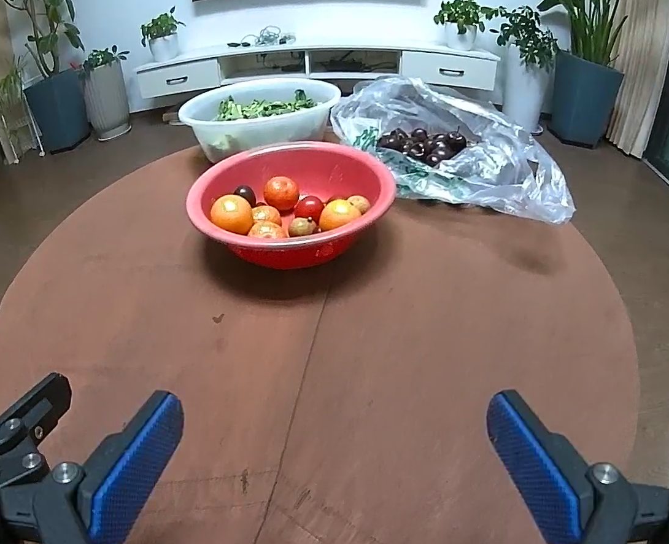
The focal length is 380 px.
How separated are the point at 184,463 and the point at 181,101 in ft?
8.078

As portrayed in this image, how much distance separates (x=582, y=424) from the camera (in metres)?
0.217

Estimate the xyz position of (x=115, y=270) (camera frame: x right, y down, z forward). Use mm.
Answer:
(-232, -4, 350)

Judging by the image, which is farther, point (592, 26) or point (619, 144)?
point (619, 144)

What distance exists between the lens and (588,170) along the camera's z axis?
164.4 cm

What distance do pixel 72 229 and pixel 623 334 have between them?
65.0 cm

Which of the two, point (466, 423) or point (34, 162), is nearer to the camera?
point (466, 423)

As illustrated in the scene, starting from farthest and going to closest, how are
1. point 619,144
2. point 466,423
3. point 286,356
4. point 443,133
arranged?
1. point 619,144
2. point 443,133
3. point 286,356
4. point 466,423

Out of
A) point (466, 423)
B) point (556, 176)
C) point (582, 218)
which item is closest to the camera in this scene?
point (466, 423)

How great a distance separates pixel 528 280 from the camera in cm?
33.2

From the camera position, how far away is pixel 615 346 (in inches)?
10.52

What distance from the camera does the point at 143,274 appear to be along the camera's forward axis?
34.3 cm

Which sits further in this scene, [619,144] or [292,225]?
[619,144]

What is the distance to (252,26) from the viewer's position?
1.881 metres

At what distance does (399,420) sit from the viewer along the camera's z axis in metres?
0.232

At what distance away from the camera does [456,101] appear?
0.419 meters

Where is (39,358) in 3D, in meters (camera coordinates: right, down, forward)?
(-0.272, 0.077, 0.261)

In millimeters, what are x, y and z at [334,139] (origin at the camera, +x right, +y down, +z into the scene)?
(0, -215, 581)

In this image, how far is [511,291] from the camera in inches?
12.63

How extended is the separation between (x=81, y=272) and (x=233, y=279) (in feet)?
0.611

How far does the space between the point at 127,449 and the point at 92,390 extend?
225mm

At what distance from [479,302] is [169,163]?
0.496m

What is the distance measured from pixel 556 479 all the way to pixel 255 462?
0.629ft
